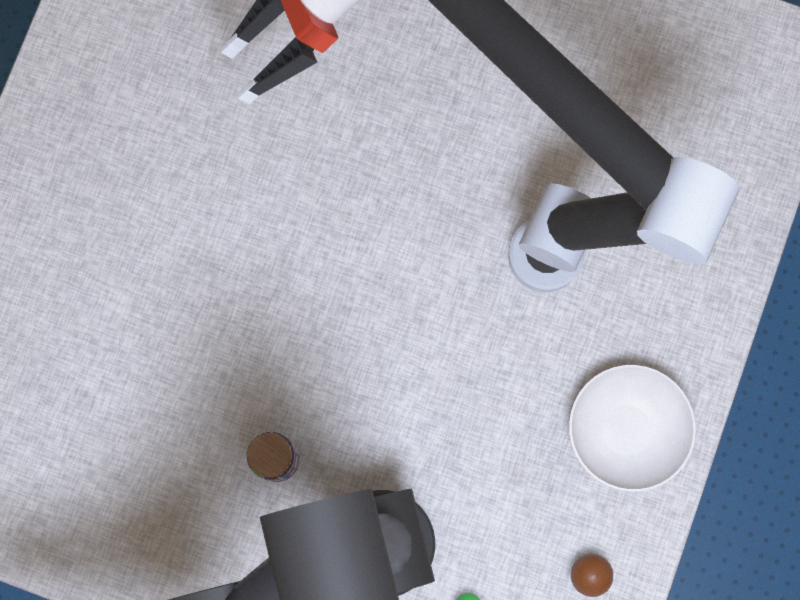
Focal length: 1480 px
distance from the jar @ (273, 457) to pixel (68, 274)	0.4m
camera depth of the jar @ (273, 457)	1.9m
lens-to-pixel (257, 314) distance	2.0m
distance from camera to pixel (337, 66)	2.1m
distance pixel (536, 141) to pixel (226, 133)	0.4m
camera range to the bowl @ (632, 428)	2.0m
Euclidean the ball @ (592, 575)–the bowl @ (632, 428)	0.2m
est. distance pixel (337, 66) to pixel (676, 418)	0.7m
